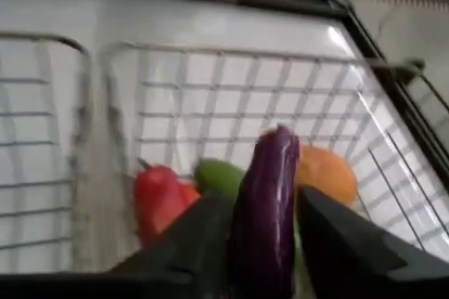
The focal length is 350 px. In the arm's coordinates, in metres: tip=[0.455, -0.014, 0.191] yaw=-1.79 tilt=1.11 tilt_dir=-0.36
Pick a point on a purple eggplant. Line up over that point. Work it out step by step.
Purple eggplant: pixel (268, 204)
Where the gripper would land: (263, 200)
Offset right in the picture ≈ -0.006 m
Offset up in the picture ≈ -0.012 m
Picture right, in the arm's axes = (cos(yaw), sin(yaw)) = (cos(-1.79), sin(-1.79)) = (-0.217, -0.976)
Picture up, in the arm's axes = (-sin(yaw), cos(yaw)) = (0.976, -0.217)
Move = offset right × picture right + offset up × picture up = -0.006 × (-0.217, -0.976) + (-0.012) × (0.976, -0.217) = (-0.010, 0.008) m
Target = tip + move = (0.455, -0.014) + (-0.010, 0.008) = (0.445, -0.006) m
Distance to move = √((-0.010)² + 0.008²) = 0.013 m
Lined up to begin with (within 0.02 m)? 0.013 < 0.02, so yes
